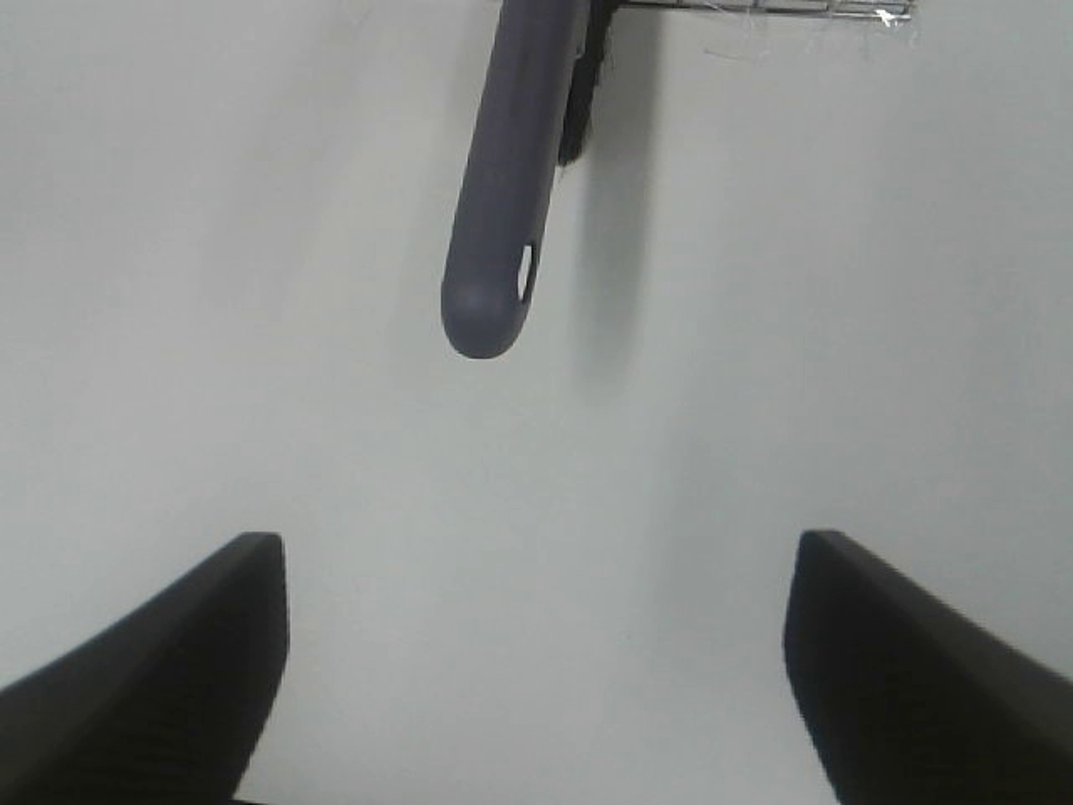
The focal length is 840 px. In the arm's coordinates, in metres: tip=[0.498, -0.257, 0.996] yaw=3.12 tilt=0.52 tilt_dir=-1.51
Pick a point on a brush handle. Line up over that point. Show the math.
Brush handle: pixel (500, 217)
Going straight down, the gripper lands at: (549, 533)
Gap right in the image ≈ -0.015 m
Gap up in the image ≈ 0.102 m
Image right, in the arm's axes = (cos(yaw), sin(yaw)) = (cos(3.12), sin(3.12)) = (-1.000, 0.022)
Image up, in the arm's axes = (-sin(yaw), cos(yaw)) = (-0.022, -1.000)
Move = gap right × image right + gap up × image up = -0.015 × (-1.000, 0.022) + 0.102 × (-0.022, -1.000) = (0.013, -0.102) m
New position = tip + move = (0.498, -0.257) + (0.013, -0.102) = (0.511, -0.359) m
Distance to move = √(0.013² + (-0.102)²) = 0.103 m
Lined up before moving (within 0.02 m)? 0.103 ≥ 0.02, so no
